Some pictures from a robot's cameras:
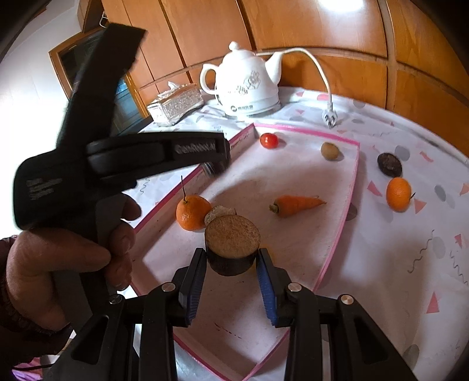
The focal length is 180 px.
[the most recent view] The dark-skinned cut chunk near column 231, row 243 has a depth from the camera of 4 in.
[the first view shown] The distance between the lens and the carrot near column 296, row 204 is 7 in.
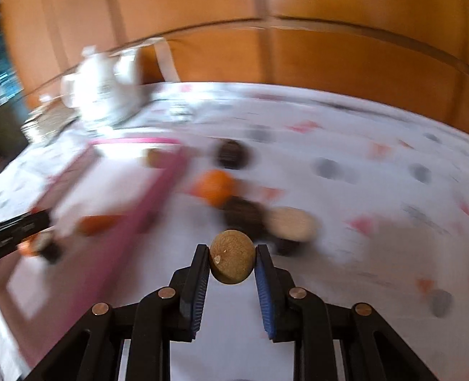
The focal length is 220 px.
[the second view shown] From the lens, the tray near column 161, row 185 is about 9 in away.
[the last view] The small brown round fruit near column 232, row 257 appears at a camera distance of 4 in.
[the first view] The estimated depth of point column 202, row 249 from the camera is 5 in.
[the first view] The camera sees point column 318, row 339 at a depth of 2 in.
